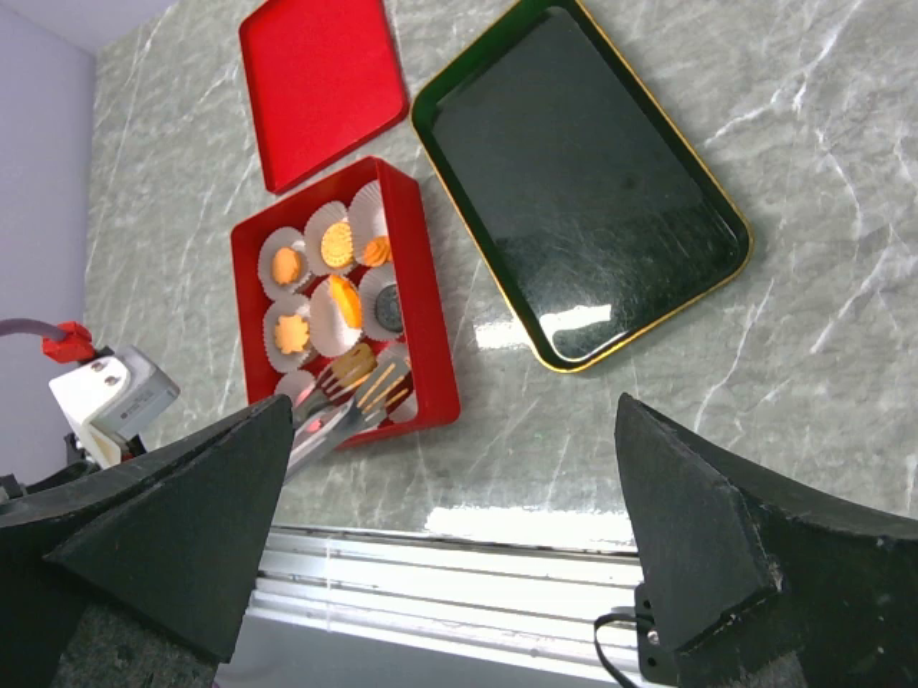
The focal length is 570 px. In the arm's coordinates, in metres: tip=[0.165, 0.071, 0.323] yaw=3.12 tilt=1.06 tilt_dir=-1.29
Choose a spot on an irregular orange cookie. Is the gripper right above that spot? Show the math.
Irregular orange cookie: at (342, 290)
Where the gripper would land: (669, 404)
Gap right in the picture ≈ -0.297 m
Gap up in the picture ≈ 0.111 m
Picture right, in the arm's axes = (cos(yaw), sin(yaw)) = (cos(3.12), sin(3.12)) = (-1.000, 0.022)
Picture up, in the arm's axes = (-sin(yaw), cos(yaw)) = (-0.022, -1.000)
Move = gap right × picture right + gap up × picture up = -0.297 × (-1.000, 0.022) + 0.111 × (-0.022, -1.000) = (0.295, -0.118) m
Target = tip + move = (0.165, 0.071) + (0.295, -0.118) = (0.460, -0.047) m
Distance to move = √(0.295² + (-0.118)²) = 0.318 m
Lined up (within 0.02 m)? 0.318 ≥ 0.02, so no
